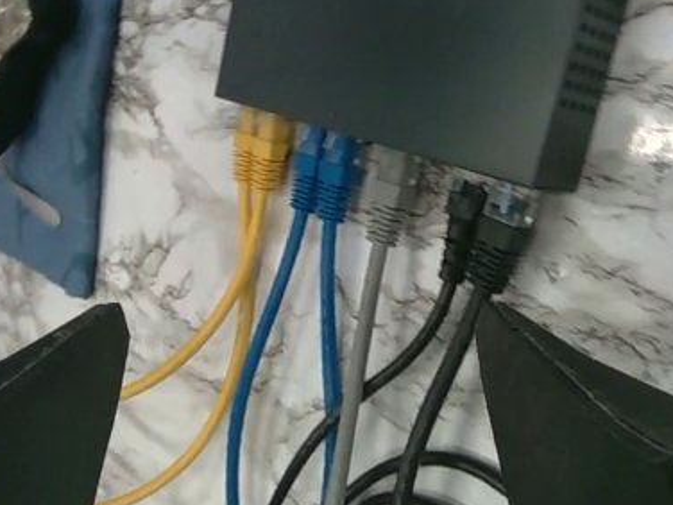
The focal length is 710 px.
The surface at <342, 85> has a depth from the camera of 23.9 centimetres.
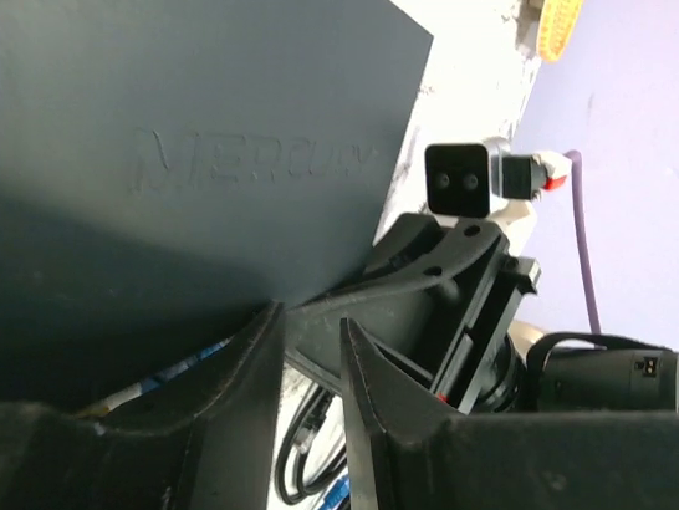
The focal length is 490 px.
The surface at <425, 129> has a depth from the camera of 30.0 centimetres.
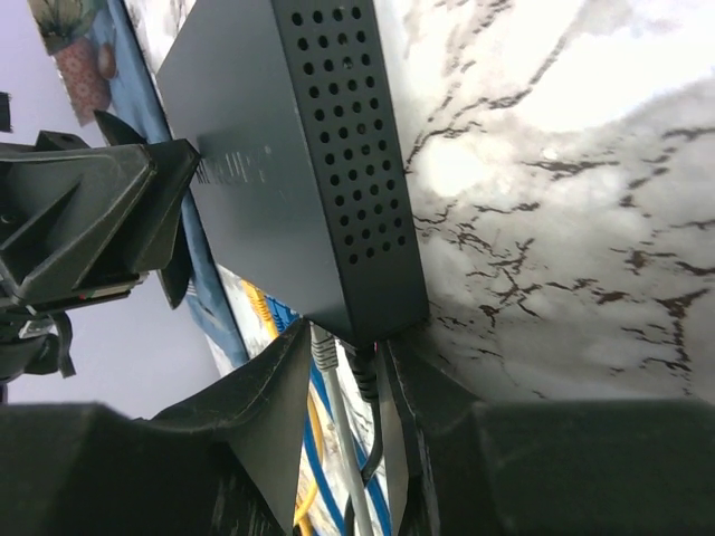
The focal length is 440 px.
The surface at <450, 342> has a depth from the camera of 12.2 centimetres.
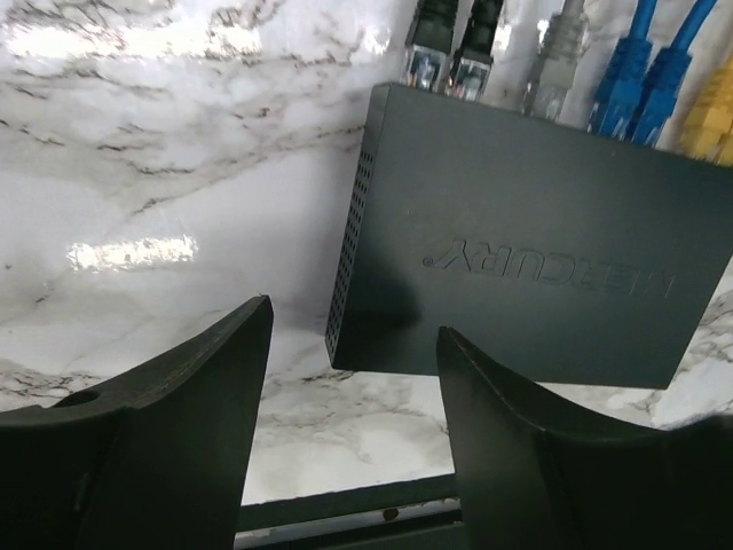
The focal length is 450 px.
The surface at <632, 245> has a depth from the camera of 17.1 centimetres.
